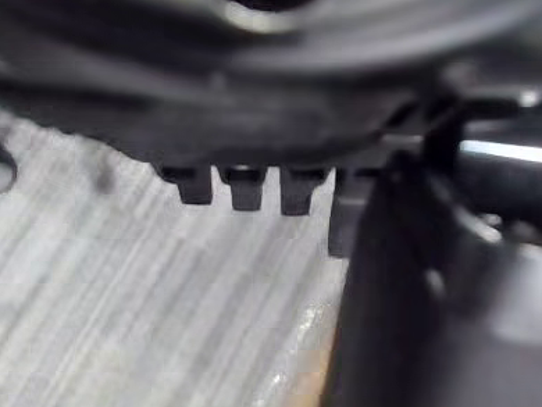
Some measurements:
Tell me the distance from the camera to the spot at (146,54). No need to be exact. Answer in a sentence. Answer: In camera coordinates, the spot at (146,54) has a depth of 53 millimeters.
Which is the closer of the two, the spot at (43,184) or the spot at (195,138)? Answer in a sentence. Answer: Of the spot at (43,184) and the spot at (195,138), the camera is closer to the spot at (195,138).
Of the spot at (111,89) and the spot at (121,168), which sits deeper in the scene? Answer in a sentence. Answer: Comparing the spot at (121,168) and the spot at (111,89), the more distant object is the spot at (121,168).
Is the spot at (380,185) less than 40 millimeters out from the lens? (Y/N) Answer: N
